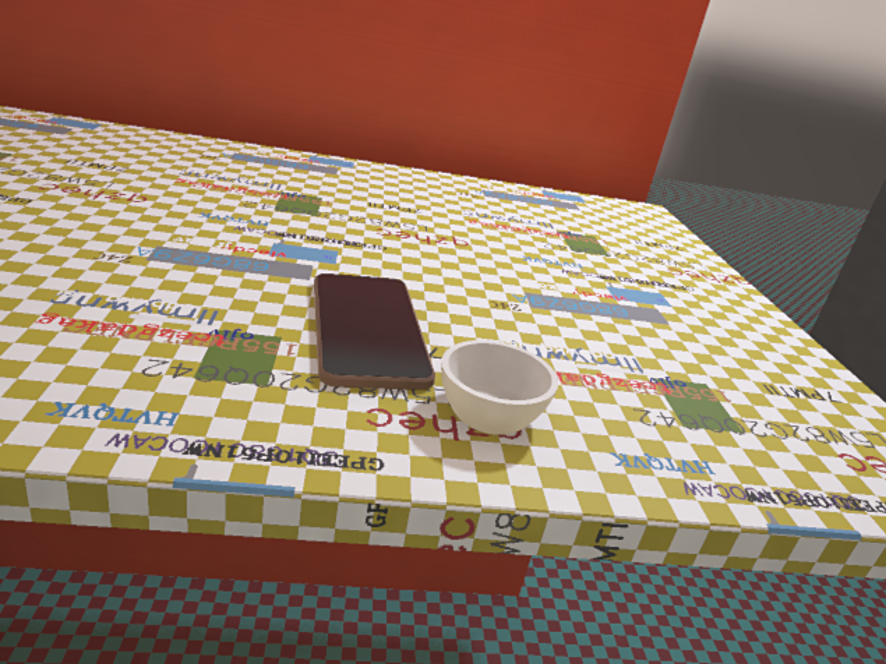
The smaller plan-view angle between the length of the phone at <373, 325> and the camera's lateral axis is 79 deg.
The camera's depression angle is 28 deg.
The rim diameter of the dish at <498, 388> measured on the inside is 2 inches.
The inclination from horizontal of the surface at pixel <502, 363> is 72 deg.
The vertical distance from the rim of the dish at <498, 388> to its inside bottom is 1 inch.
